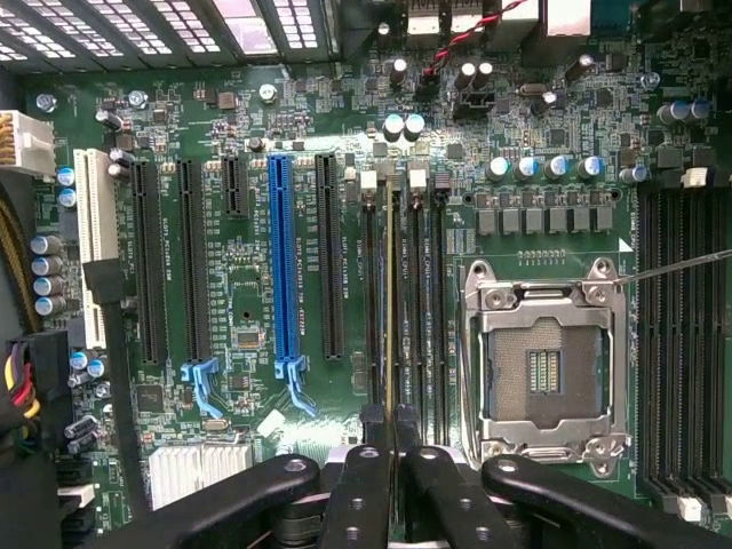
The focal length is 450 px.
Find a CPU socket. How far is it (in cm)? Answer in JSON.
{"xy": [544, 353], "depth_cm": 20.3}
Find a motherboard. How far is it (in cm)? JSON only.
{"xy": [347, 235], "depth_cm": 20.4}
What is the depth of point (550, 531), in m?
0.092
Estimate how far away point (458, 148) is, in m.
0.200
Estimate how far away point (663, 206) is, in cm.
20.0
